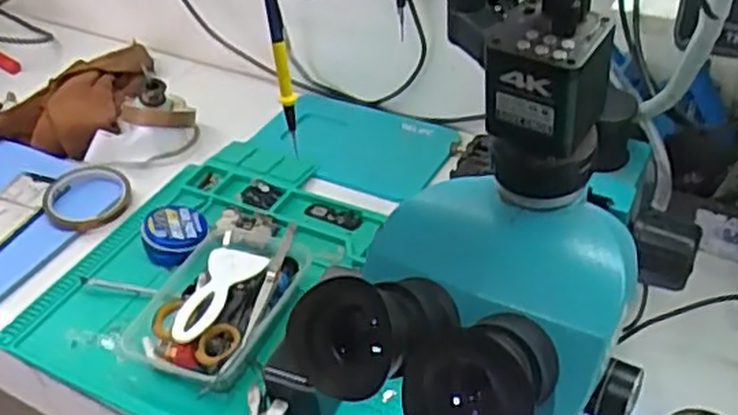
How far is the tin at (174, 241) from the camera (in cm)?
79.6
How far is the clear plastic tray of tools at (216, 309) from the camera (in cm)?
72.1
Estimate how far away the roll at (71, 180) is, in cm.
86.4
